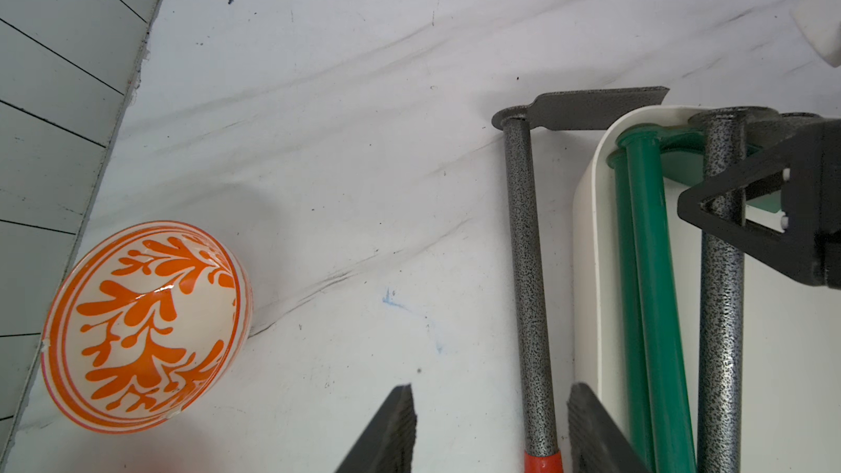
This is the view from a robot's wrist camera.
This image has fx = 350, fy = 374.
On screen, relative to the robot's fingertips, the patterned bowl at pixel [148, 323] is higher.
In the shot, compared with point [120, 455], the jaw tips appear higher.
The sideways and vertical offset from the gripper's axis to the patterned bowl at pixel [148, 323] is 22.5 centimeters left and 9.3 centimeters down.
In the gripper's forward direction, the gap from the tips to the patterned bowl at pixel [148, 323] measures 11.8 centimeters.
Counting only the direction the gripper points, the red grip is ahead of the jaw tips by 6.8 centimeters.
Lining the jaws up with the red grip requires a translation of 4.4 centimeters right and 16.3 centimeters down.
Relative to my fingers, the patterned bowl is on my left.
